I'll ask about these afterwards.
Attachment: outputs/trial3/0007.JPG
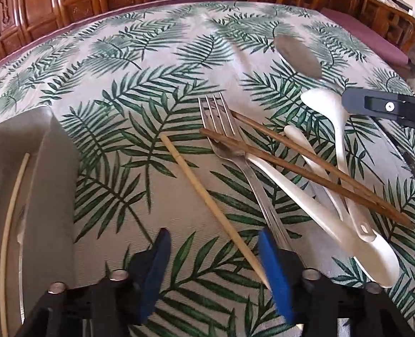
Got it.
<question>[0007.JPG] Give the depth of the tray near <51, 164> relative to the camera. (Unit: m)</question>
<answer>The distance between the lens and the tray near <51, 164> is 0.124 m.</answer>
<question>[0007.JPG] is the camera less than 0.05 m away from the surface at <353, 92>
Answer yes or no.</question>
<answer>No.</answer>
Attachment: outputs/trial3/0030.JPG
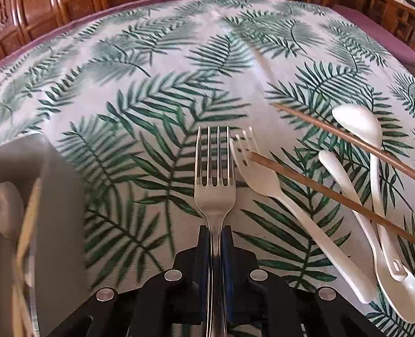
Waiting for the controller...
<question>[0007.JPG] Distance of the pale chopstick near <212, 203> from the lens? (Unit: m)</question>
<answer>The estimated depth of the pale chopstick near <212, 203> from the camera is 0.149 m.</answer>
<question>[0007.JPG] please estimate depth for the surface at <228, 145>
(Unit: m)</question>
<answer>The surface at <228, 145> appears at a camera distance of 0.175 m.</answer>
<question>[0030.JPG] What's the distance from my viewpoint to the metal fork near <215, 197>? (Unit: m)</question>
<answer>The depth at the metal fork near <215, 197> is 0.143 m.</answer>
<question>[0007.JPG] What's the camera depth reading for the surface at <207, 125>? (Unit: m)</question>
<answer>The z-distance from the camera to the surface at <207, 125> is 0.189 m.</answer>
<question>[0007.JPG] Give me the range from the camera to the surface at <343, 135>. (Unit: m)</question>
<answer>The surface at <343, 135> has a depth from the camera of 0.172 m.</answer>
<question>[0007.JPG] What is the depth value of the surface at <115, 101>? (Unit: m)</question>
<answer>The distance between the lens and the surface at <115, 101> is 0.216 m.</answer>
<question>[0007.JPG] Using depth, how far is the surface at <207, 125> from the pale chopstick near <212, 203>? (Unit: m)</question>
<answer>The actual distance between the surface at <207, 125> and the pale chopstick near <212, 203> is close to 0.072 m.</answer>
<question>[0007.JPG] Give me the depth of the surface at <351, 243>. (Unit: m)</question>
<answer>The camera is separated from the surface at <351, 243> by 0.110 m.</answer>
